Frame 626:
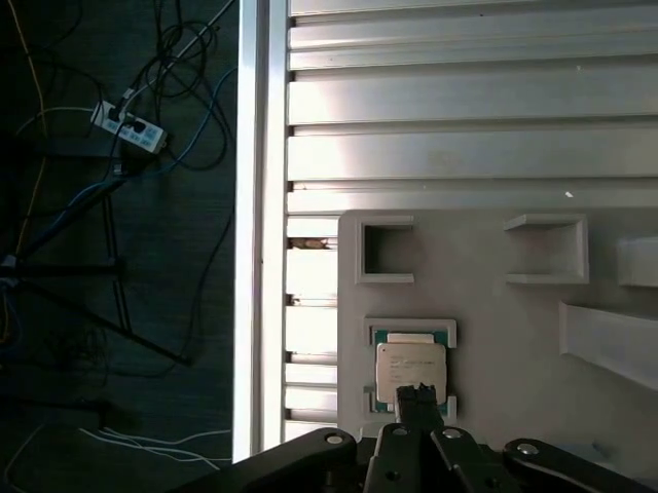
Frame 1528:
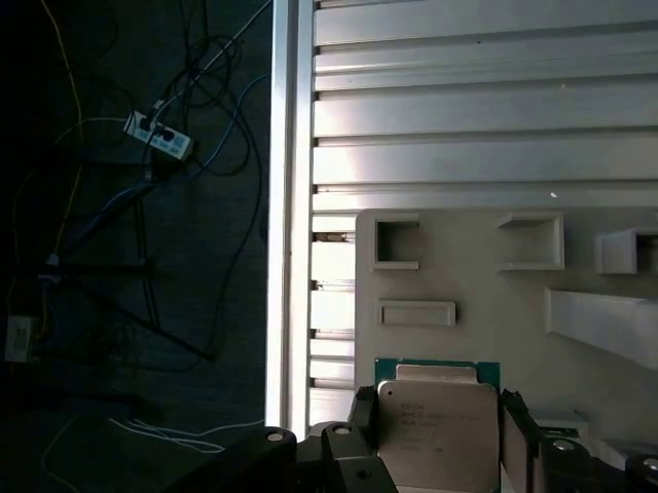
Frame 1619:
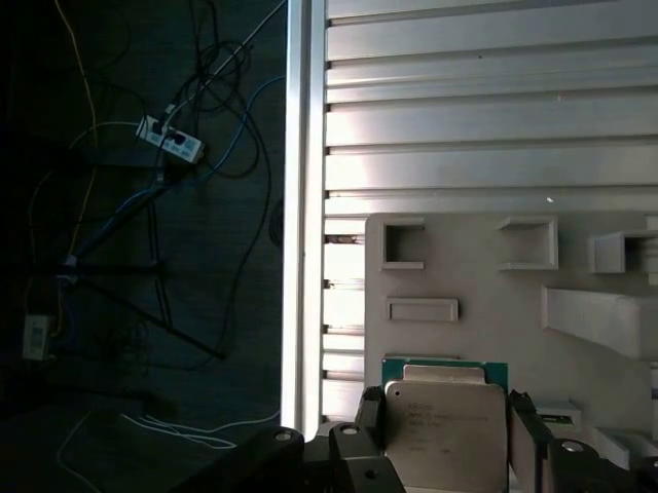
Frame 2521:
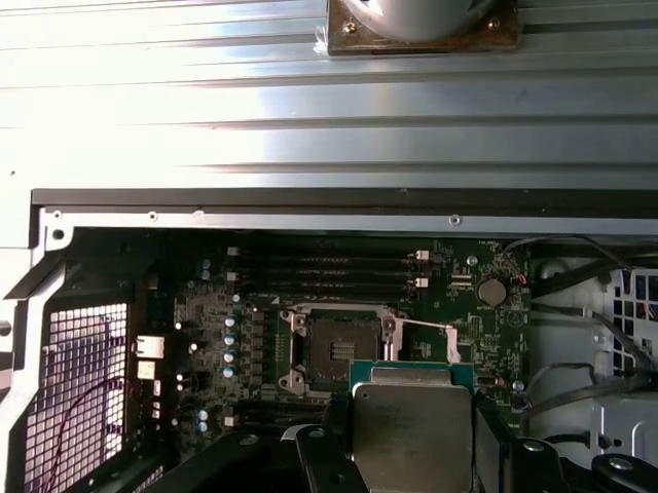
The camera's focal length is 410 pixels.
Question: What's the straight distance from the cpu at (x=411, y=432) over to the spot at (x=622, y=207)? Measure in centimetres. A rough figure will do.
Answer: 12 centimetres

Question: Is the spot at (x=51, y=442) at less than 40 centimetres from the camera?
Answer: Yes

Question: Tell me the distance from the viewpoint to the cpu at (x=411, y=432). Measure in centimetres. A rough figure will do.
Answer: 14 centimetres

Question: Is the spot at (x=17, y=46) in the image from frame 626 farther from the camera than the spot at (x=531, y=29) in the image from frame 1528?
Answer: Yes

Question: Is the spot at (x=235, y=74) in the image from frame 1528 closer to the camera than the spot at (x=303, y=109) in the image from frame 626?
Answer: No

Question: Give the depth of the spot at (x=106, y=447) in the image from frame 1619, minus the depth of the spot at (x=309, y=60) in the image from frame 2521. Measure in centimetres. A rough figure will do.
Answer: 94 centimetres

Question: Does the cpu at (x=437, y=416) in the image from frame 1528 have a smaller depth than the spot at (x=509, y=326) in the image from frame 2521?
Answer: Yes

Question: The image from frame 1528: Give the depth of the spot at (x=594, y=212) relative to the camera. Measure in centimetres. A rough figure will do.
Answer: 30 centimetres

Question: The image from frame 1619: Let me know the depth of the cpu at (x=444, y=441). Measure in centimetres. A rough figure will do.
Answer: 14 centimetres

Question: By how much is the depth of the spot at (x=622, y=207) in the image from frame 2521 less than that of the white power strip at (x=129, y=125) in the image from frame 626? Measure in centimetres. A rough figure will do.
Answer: 99 centimetres

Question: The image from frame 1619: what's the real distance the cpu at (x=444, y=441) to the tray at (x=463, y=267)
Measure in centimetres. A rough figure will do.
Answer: 21 centimetres

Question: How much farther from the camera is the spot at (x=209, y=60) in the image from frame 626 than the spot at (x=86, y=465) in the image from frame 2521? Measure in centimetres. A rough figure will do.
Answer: 89 centimetres

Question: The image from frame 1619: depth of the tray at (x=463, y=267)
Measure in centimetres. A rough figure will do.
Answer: 33 centimetres

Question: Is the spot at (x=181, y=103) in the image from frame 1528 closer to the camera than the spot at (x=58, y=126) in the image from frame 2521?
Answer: No

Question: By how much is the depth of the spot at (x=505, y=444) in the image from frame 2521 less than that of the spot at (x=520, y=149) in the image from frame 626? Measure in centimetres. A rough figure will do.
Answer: 15 centimetres

